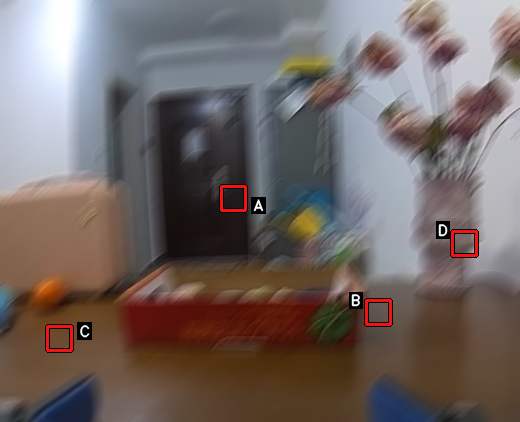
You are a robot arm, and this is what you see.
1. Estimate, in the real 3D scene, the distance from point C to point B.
51.7 cm
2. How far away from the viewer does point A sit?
513.1 cm
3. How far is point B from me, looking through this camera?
66.9 cm
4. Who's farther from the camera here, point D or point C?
point D
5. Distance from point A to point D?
444.5 cm
